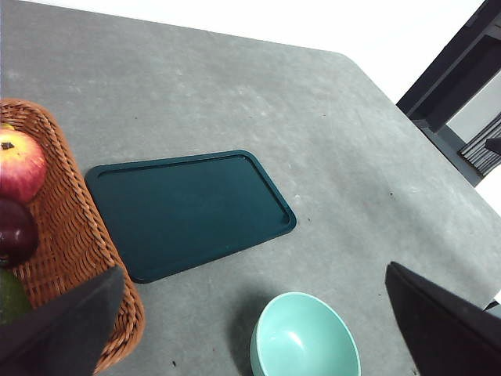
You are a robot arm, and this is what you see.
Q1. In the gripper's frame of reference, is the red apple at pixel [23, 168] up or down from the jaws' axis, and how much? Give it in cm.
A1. The gripper's vertical error to the red apple at pixel [23, 168], expressed in its own frame, is 2.4 cm down.

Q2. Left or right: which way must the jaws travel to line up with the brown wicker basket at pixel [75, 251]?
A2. Pretty sure it's left.

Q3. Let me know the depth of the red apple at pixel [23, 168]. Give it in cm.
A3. 32.0 cm from the camera.

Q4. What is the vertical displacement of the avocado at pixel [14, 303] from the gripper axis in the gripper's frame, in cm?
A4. 10.3 cm down relative to the gripper axis.

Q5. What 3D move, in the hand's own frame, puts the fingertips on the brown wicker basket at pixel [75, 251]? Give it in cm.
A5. Move 17.0 cm left, 10.1 cm down and 18.7 cm forward.

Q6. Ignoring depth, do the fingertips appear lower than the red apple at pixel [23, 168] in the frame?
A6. Yes.

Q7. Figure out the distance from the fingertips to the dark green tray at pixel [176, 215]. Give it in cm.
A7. 33.5 cm from the fingertips.

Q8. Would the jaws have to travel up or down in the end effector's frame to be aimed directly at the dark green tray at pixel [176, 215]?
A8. For pointing at the dark green tray at pixel [176, 215], the required vertical shift in the gripper's own frame is down.

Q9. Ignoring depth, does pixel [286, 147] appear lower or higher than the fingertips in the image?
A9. In the image, pixel [286, 147] appears higher than the fingertips.

